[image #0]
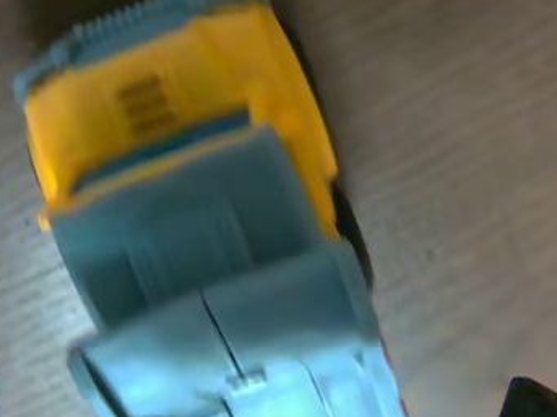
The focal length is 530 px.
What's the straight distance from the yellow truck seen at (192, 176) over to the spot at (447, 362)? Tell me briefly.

The distance is about 14.0 cm.

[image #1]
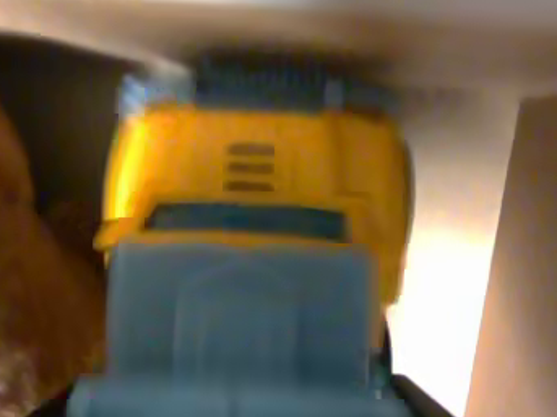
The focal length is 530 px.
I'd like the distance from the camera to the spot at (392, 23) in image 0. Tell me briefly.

Estimated at 13.7 cm.

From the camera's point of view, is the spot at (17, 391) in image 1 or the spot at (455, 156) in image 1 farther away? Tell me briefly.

My answer is the spot at (455, 156) in image 1.

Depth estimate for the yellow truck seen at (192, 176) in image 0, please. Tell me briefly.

Close to 8.1 cm.

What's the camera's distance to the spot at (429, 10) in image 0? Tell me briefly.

13.7 cm.

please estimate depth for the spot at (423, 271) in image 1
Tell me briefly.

15.4 cm or so.

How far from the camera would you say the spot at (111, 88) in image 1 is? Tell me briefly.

Maybe 13.0 cm.

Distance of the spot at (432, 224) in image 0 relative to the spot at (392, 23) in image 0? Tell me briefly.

Straight line: 6.0 cm.

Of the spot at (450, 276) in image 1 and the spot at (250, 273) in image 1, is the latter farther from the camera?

no

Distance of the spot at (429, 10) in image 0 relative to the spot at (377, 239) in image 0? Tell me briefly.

6.5 cm or so.

